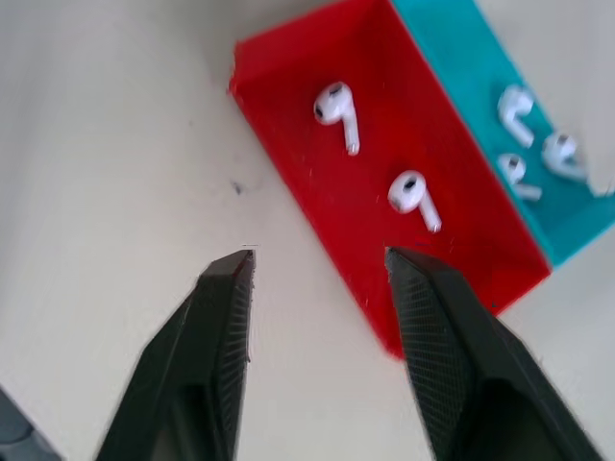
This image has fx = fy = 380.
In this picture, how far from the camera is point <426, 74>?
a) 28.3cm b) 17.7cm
b) 17.7cm
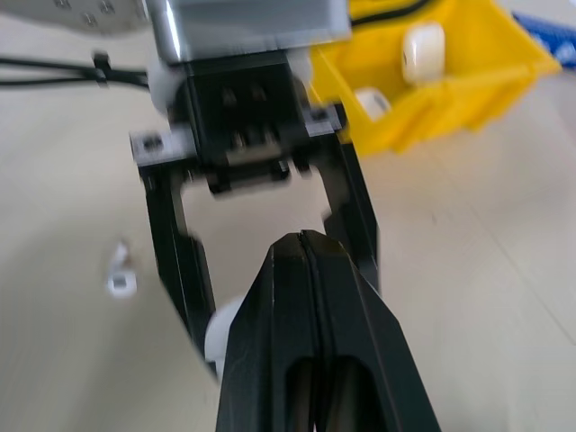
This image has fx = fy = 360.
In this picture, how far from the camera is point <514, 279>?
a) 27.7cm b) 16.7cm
a) 27.7cm
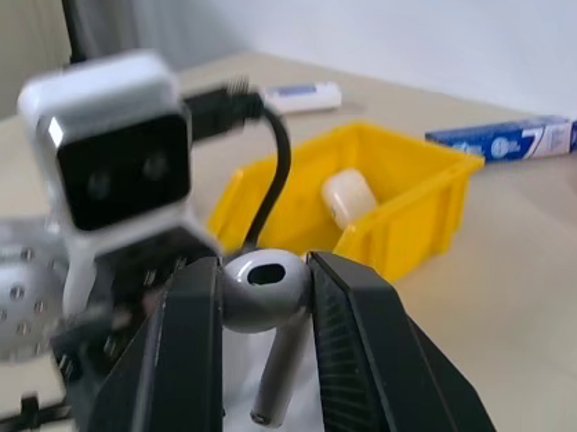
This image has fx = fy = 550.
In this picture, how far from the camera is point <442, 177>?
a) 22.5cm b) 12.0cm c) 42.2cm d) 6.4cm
c) 42.2cm
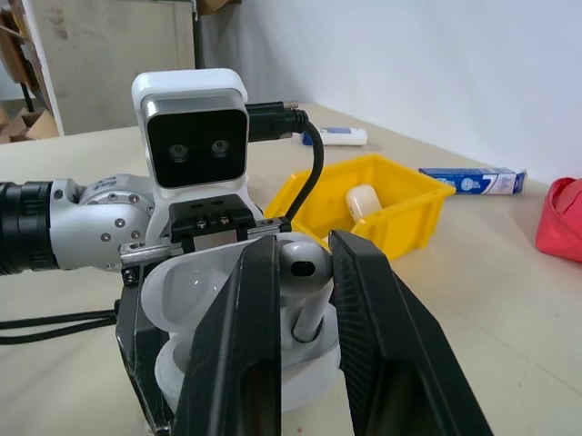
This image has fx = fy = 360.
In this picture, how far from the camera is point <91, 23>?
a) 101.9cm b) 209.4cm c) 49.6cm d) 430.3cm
a) 101.9cm
